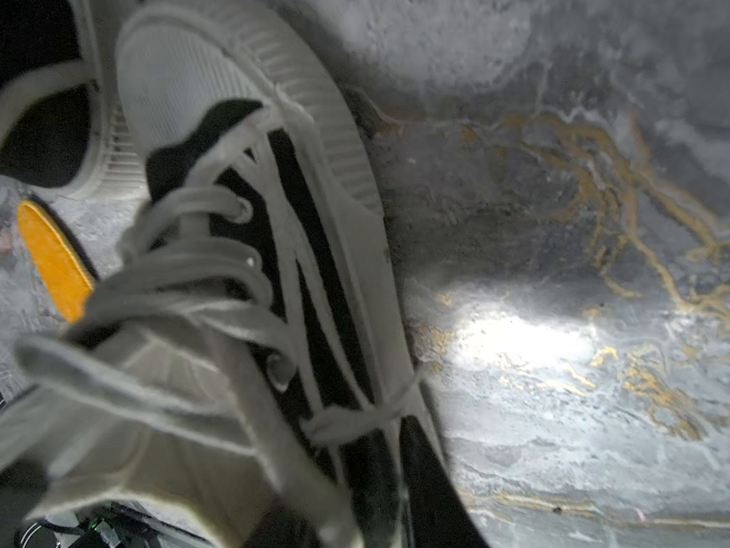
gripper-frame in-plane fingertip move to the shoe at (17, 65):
Left: 145 millimetres, up: 93 millimetres.
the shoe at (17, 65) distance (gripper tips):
193 millimetres.
